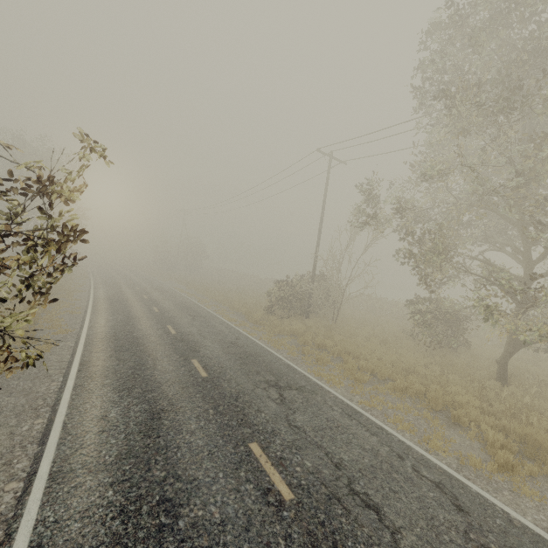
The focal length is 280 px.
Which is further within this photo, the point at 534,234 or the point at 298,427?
the point at 534,234

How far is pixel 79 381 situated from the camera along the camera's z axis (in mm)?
8071

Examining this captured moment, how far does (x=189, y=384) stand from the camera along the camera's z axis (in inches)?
329

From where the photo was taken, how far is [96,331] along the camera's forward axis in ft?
41.7

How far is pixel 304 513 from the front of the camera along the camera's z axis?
174 inches

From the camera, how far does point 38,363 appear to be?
937 centimetres

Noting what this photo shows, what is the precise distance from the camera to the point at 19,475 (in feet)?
16.0

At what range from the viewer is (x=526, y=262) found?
10.8m

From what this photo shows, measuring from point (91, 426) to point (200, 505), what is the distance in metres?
3.36

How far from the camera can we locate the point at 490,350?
1580cm

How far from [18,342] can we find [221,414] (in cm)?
961

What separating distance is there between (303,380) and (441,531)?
5.49 metres

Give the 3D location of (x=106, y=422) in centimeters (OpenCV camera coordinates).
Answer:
(-378, 335, 628)

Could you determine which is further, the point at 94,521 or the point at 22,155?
the point at 22,155

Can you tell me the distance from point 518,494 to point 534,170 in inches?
340

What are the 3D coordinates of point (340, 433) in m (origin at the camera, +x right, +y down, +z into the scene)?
(1.58, 3.83, 6.70)

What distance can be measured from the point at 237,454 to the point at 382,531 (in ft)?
9.01

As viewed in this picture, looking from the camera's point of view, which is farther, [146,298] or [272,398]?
[146,298]

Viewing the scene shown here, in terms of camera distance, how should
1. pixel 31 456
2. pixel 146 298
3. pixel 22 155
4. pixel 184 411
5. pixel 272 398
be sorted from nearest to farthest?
pixel 31 456, pixel 184 411, pixel 272 398, pixel 146 298, pixel 22 155

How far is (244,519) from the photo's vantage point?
4228 millimetres

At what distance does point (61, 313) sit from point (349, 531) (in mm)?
17753

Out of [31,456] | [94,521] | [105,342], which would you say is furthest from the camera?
[105,342]
